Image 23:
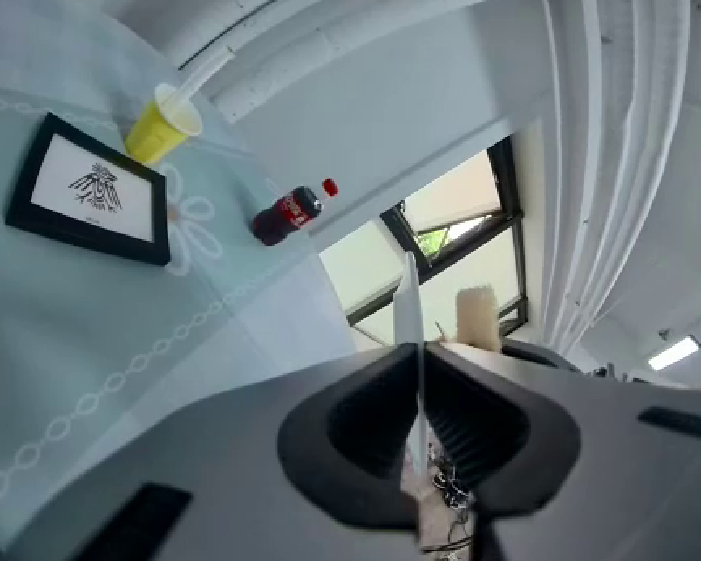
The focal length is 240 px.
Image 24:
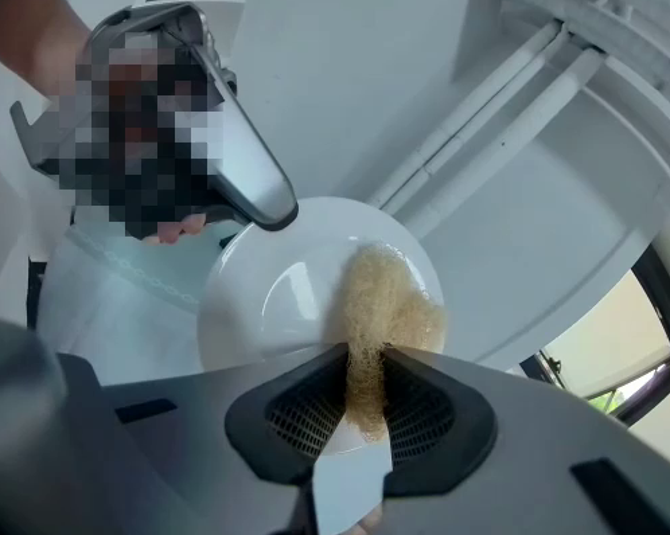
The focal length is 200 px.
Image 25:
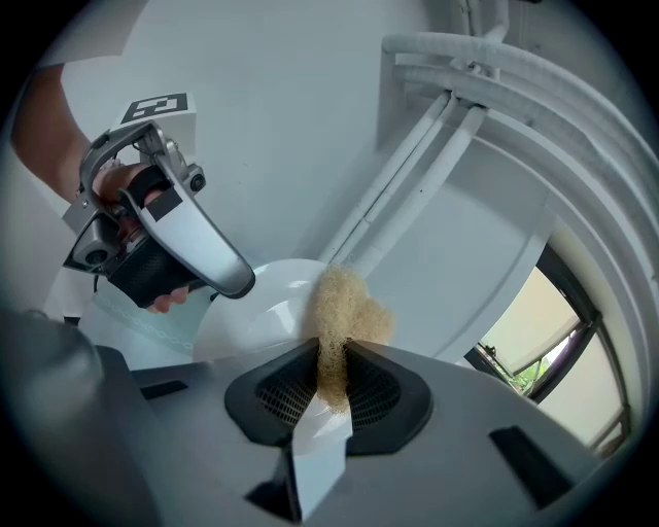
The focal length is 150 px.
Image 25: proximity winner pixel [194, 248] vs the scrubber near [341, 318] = Pixel [194, 248].
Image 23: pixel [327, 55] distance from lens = 42 centimeters.
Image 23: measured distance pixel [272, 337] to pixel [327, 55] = 57 centimeters.
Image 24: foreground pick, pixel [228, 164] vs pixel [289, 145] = Pixel [228, 164].
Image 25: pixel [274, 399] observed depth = 6 centimeters.
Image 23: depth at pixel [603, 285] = 128 centimeters.
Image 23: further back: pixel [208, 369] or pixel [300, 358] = Pixel [300, 358].
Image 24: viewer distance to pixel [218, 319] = 9 centimeters.
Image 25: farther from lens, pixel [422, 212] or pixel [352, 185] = Pixel [352, 185].
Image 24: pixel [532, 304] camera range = 55 centimeters.
